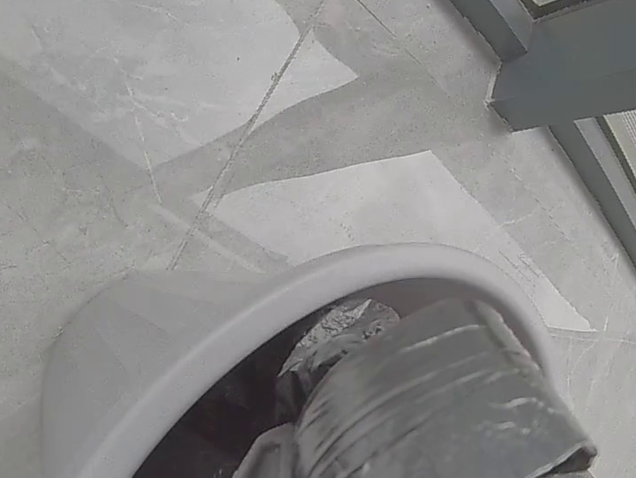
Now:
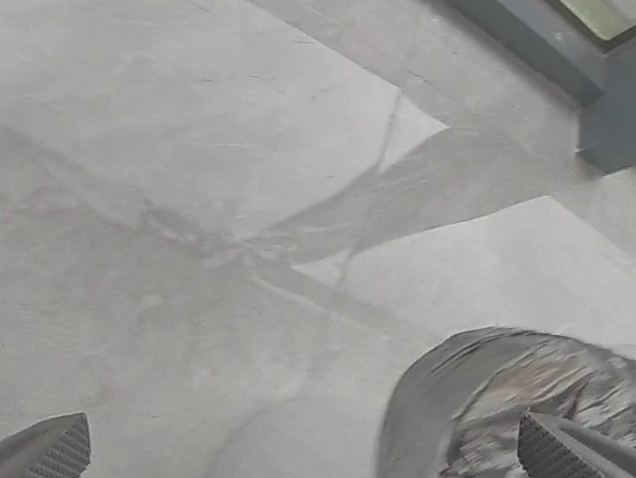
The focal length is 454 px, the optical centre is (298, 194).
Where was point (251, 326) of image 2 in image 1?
[129, 189]
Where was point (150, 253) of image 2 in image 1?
[37, 95]
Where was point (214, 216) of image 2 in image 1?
[110, 71]
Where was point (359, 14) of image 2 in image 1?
out of view
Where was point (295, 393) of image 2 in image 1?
[164, 268]
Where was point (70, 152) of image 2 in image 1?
out of view
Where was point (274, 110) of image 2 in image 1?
out of view
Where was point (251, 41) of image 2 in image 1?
out of view
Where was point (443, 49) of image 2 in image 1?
out of view
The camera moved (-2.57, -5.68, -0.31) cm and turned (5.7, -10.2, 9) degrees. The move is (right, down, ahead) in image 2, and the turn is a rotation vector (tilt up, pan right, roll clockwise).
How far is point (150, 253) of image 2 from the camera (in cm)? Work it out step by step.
Match in image 1: (37, 95)
Lens distortion: too large to triangulate
Estimated depth: about 32.2 cm
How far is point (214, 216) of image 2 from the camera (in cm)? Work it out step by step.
Match in image 1: (110, 71)
Lens distortion: too large to triangulate
Estimated depth: about 34.5 cm
